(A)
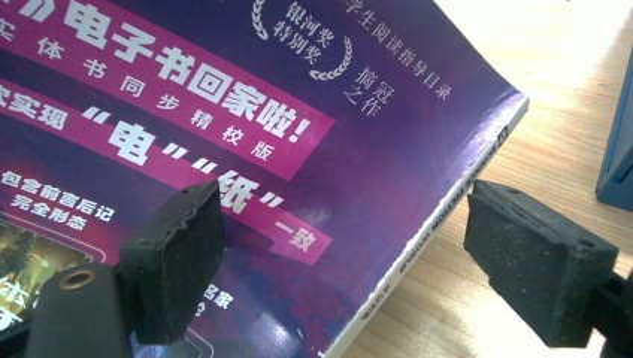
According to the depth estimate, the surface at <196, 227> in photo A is 6.9 cm from the camera.
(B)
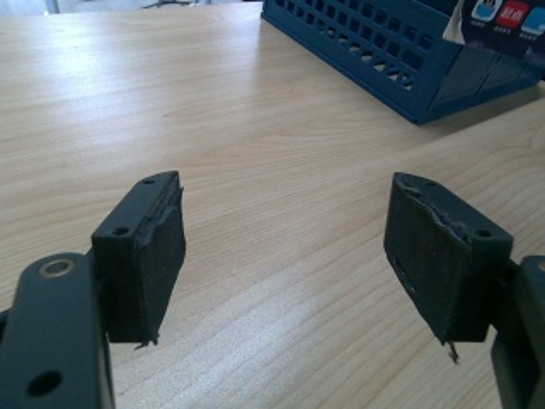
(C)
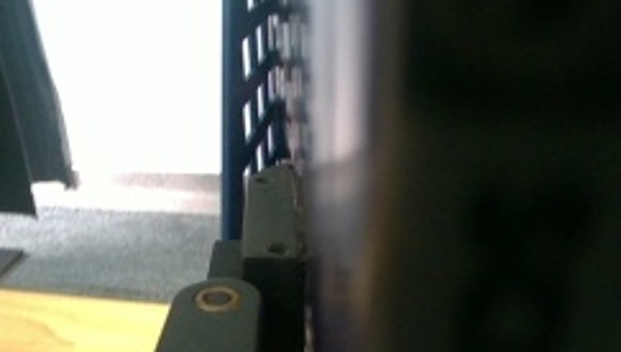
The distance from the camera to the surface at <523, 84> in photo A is 20.3 cm.
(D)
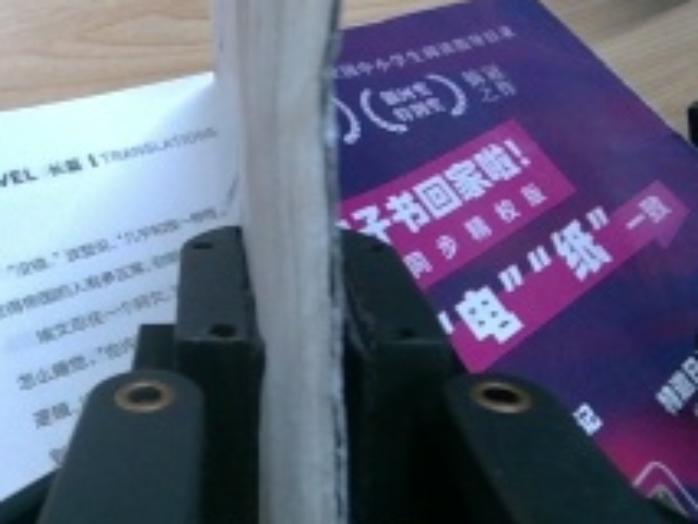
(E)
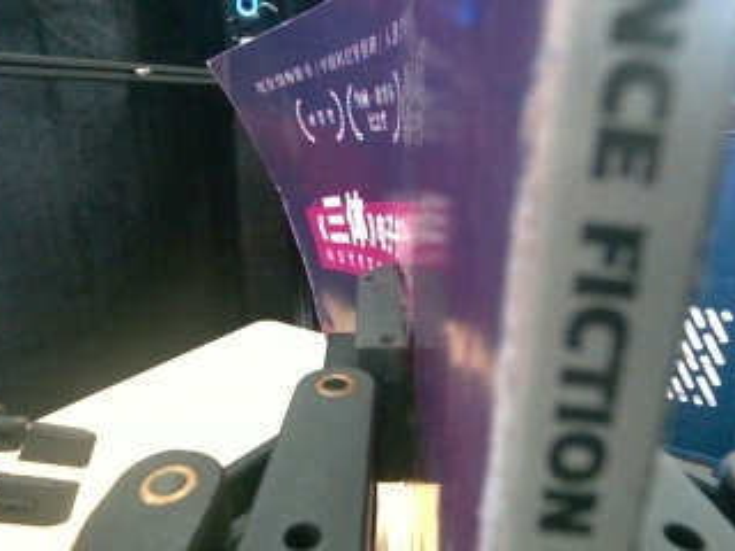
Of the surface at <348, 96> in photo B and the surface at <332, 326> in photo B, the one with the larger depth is the surface at <348, 96> in photo B.
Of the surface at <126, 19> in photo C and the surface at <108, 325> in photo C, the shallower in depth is the surface at <108, 325> in photo C.
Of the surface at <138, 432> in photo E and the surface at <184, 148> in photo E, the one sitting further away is the surface at <184, 148> in photo E.
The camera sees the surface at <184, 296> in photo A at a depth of 6.5 cm.
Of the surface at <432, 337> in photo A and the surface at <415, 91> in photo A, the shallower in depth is the surface at <415, 91> in photo A.
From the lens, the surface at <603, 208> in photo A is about 14.3 cm away.
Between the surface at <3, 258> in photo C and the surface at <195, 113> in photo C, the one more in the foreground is the surface at <3, 258> in photo C.
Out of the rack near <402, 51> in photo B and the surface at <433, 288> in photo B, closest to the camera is the surface at <433, 288> in photo B.
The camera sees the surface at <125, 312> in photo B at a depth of 7.7 cm.
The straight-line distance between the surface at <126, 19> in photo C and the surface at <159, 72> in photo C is 18.4 cm.
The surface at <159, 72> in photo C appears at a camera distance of 169.9 cm.
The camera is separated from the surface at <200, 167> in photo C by 183.7 cm.
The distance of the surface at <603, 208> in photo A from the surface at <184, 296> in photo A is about 17.4 cm.
